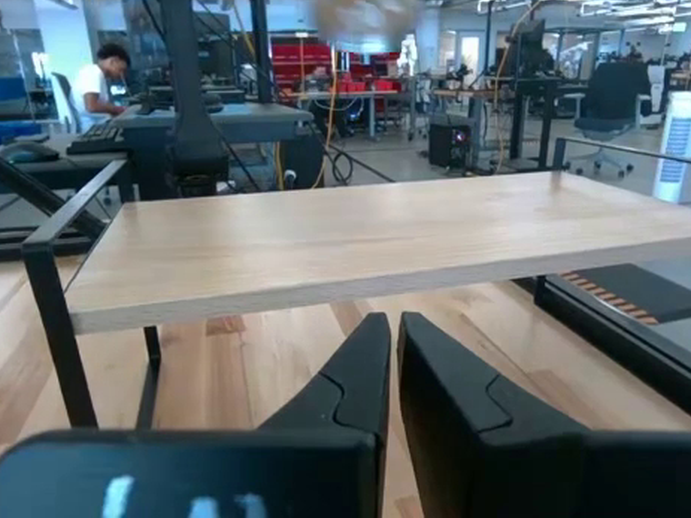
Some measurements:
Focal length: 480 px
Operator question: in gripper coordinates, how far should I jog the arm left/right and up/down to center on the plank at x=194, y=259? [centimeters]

left by 9.8 and down by 4.7

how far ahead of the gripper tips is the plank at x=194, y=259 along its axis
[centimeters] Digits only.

16.7

